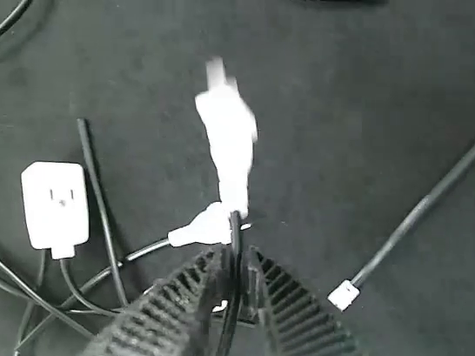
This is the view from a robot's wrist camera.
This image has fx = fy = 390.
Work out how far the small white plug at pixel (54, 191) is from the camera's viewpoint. Approx. 23.2 cm.
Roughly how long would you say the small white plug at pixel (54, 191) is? Approx. 5.6 cm.
